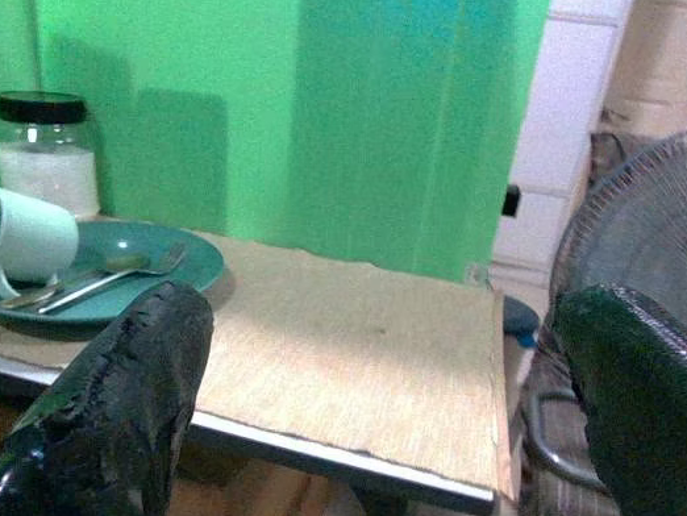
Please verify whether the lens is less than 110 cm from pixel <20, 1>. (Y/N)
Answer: Y
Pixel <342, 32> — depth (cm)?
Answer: 55.8 cm
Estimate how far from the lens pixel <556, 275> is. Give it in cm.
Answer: 74.0 cm
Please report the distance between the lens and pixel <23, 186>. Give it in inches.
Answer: 23.9 in
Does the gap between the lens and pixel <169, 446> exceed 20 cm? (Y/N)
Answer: N
